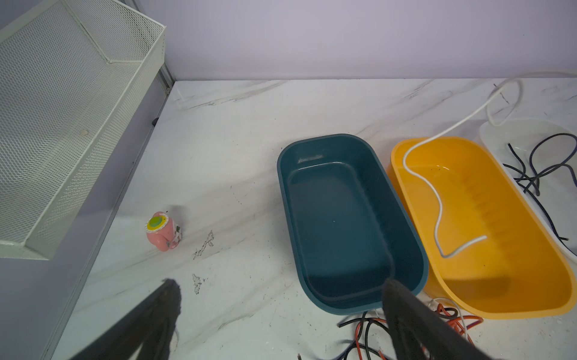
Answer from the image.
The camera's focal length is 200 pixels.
[request] Along the gripper's forward direction, how far do the fingertips have left to the yellow tub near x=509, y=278?
[reply] Around 13.4 centimeters
[request] By how much should the gripper move forward to bring its tips level with the pink toy?
[reply] Around 17.0 centimeters
[request] What's the sideways correction so the jaws line up with the blue bin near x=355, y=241?
[reply] Right by 11.8 centimeters
[request] How deep is the blue bin relative to the fingertips, in the gripper's pointing direction?
[reply] Around 18.3 centimeters
